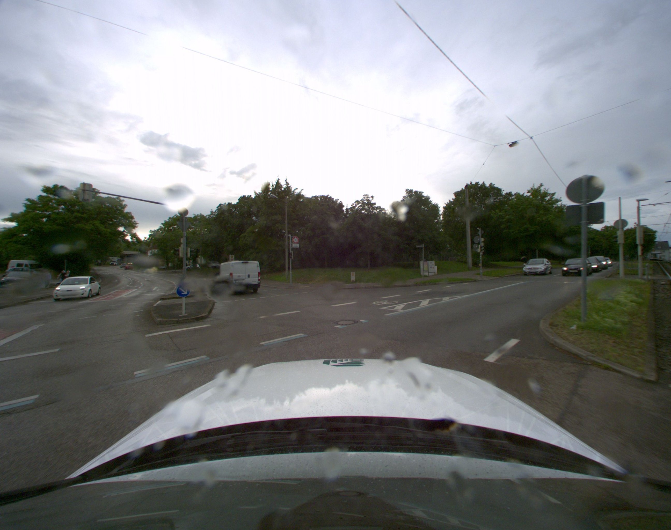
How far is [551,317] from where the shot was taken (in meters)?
5.74

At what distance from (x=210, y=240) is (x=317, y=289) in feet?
120

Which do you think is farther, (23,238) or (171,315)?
(23,238)

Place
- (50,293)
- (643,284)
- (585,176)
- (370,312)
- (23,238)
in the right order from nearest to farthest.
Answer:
(585,176) → (370,312) → (643,284) → (50,293) → (23,238)

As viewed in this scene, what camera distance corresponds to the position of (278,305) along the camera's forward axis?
11.0m

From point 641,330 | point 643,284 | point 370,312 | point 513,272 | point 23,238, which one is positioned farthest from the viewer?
point 23,238

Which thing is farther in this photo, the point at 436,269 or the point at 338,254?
the point at 338,254

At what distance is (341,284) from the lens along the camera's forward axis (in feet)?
69.5

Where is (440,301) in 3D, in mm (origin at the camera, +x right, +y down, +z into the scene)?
(4003, 1503, 10012)

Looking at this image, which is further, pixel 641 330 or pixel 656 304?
pixel 656 304

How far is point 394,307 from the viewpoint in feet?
29.5

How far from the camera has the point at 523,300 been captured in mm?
9216

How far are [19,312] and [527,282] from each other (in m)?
28.3

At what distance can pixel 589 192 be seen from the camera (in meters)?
5.42

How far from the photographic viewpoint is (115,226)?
45.9 metres

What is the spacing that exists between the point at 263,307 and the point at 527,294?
447 inches

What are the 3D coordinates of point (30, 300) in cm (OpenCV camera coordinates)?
(-1995, 232, 1616)

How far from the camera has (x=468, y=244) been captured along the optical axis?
31399 mm

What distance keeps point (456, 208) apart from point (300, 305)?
1445 inches

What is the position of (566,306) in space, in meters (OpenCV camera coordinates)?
(6.06, 1.13, 6.73)

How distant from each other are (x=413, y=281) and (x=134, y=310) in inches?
655

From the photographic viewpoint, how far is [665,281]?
15103 mm

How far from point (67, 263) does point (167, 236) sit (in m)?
20.1
